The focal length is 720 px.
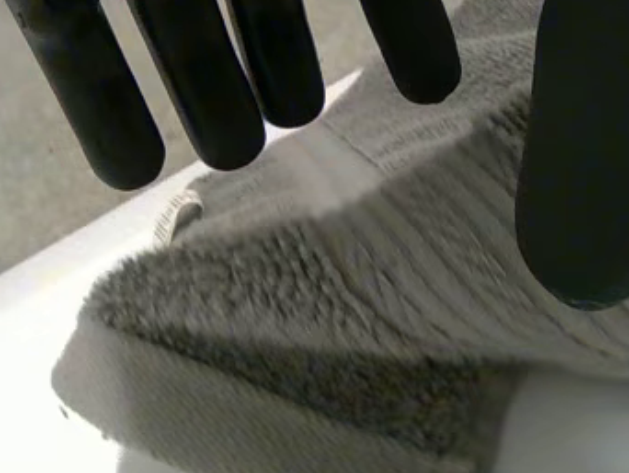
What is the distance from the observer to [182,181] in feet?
1.91

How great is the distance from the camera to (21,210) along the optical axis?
23.71 inches

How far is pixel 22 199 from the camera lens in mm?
600

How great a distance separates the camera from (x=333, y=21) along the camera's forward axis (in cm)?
62.0

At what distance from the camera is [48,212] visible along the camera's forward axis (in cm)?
60.7

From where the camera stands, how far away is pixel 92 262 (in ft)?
1.60

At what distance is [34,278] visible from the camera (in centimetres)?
52.9
